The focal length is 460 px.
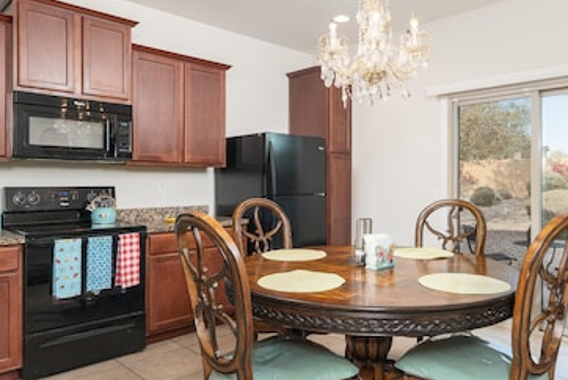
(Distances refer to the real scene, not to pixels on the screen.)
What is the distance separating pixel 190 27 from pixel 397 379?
3569 mm

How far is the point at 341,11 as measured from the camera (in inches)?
156

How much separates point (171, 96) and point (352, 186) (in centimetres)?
200

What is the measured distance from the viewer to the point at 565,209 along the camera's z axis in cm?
336

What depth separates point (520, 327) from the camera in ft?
4.74

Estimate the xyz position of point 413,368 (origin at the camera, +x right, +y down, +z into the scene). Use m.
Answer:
(0.51, 0.70, 1.71)

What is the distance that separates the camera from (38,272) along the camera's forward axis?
2.81m

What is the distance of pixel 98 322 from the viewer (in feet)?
9.96

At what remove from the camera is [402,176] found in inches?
172

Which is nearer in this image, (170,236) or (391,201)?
(170,236)

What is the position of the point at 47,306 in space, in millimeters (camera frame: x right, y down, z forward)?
(-1420, 718, 2840)

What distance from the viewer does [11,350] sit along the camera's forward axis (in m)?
2.74

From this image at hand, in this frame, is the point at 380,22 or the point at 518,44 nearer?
the point at 380,22

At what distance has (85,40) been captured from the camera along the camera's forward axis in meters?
3.24

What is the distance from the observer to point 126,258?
10.3 feet

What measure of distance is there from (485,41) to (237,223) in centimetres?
262

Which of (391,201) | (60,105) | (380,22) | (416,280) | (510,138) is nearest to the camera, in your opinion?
(416,280)

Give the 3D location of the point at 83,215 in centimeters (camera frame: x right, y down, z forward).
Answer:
(-147, 21, 352)

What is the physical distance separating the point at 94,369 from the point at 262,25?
3.16 metres

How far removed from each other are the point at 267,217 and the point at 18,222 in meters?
1.77

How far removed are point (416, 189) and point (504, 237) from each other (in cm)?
89

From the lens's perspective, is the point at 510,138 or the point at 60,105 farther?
the point at 510,138

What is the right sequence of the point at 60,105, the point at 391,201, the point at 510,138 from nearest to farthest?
the point at 60,105, the point at 510,138, the point at 391,201
